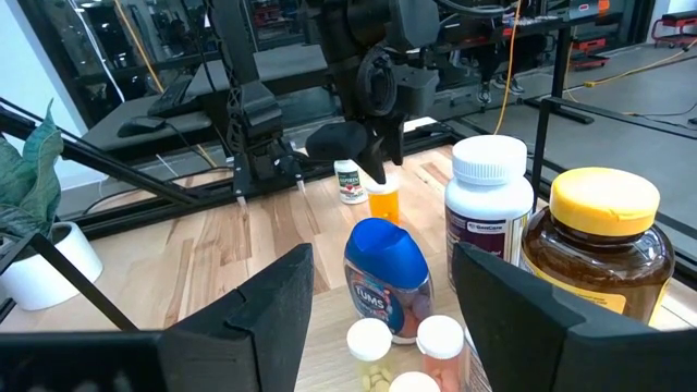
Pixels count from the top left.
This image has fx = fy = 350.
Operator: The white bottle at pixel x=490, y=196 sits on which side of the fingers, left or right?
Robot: Right.
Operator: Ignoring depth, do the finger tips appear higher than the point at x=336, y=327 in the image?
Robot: Yes.
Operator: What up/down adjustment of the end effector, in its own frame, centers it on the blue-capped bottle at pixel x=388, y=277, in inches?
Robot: Down 2.9 in.
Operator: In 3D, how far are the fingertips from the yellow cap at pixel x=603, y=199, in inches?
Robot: Roughly 4.9 in.
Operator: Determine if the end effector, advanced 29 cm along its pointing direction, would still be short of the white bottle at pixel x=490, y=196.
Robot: No.
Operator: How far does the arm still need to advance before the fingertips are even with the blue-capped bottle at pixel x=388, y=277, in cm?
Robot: Roughly 10.2 cm.
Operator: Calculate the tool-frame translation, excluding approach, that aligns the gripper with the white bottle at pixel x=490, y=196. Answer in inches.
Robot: Right 3.2 in, then down 1.1 in.
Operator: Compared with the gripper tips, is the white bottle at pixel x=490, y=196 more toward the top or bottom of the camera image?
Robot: Top.
